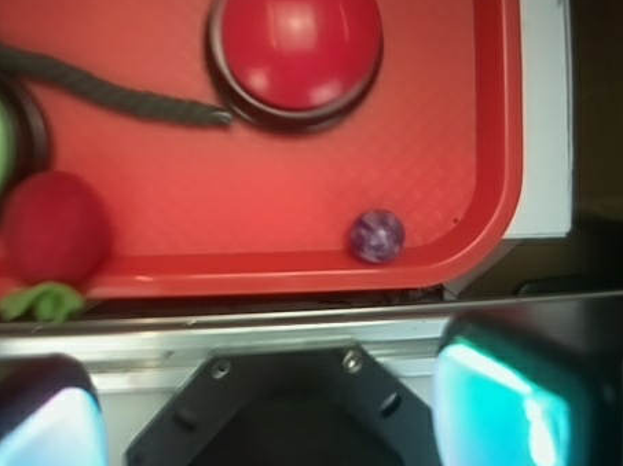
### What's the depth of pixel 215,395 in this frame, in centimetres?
About 20.7 cm from the camera.

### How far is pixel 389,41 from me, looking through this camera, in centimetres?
The depth is 23.4 cm.

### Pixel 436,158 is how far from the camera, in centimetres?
I'd say 24.2 cm.

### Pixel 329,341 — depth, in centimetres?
Approximately 21.7 cm.

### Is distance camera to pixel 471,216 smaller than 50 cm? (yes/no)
yes

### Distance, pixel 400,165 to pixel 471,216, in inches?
Close to 1.8 in.

